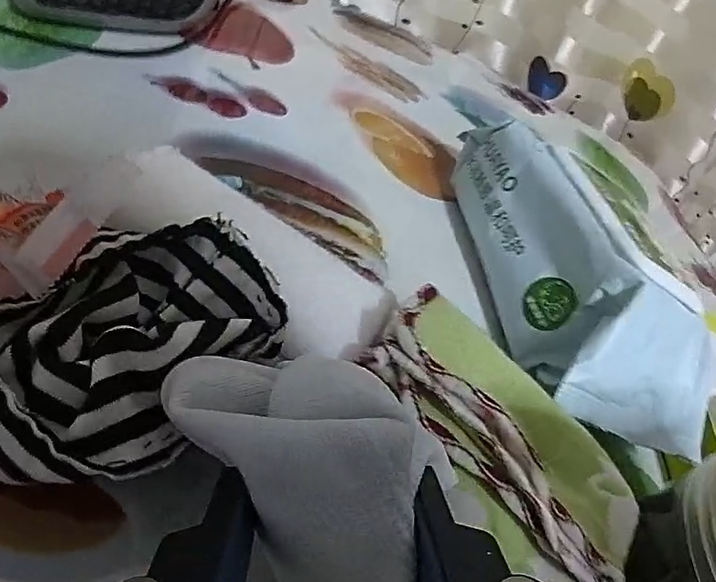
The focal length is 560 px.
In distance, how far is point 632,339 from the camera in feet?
0.632

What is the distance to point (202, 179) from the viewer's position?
181 mm

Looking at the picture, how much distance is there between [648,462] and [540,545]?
0.095 meters

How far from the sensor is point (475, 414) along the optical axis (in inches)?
5.96

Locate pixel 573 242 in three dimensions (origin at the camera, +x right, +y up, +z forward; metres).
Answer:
(0.088, 0.021, 0.218)

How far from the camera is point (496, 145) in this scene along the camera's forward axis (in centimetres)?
27.2

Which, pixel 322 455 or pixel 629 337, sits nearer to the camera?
pixel 322 455

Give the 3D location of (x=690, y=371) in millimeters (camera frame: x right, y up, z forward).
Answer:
(145, -32, 212)

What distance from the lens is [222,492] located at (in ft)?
0.334

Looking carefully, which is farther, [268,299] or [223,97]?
[223,97]

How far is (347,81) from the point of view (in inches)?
13.29

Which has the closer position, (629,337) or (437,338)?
(437,338)

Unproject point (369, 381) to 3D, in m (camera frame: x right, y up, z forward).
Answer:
(0.002, -0.019, 0.117)

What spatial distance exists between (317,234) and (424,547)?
0.153 m

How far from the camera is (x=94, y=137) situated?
205 millimetres

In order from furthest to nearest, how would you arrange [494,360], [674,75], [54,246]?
[674,75]
[494,360]
[54,246]

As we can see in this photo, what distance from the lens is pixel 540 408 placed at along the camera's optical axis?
0.171 meters

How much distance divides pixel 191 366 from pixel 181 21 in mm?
231

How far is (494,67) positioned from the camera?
0.551 meters

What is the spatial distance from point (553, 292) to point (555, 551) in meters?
0.107

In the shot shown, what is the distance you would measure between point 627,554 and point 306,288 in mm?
144

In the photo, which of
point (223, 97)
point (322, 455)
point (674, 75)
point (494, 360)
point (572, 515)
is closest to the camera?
point (322, 455)

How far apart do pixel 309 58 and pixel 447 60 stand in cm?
17.4
